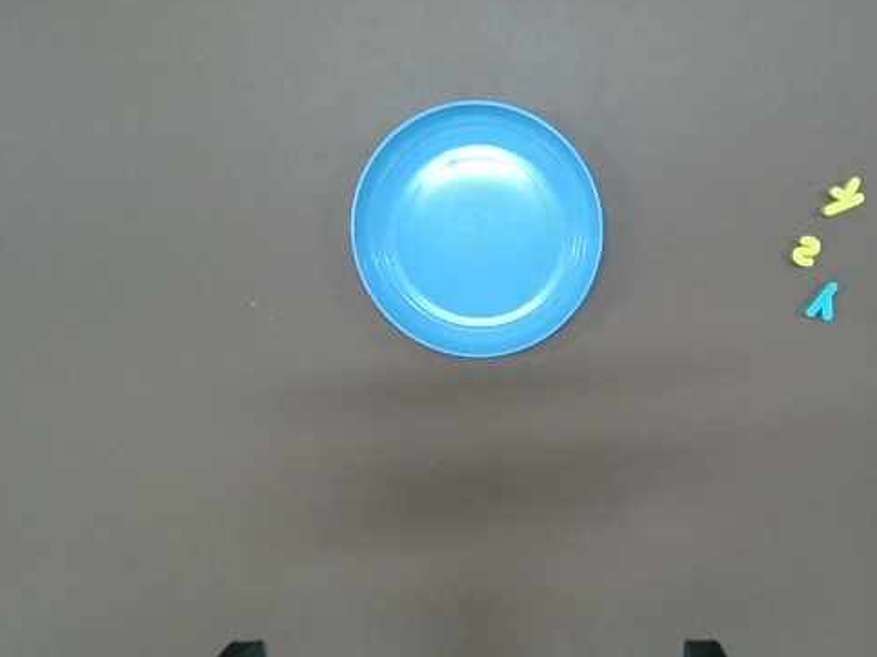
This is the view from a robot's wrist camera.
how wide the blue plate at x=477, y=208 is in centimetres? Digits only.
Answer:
19.8
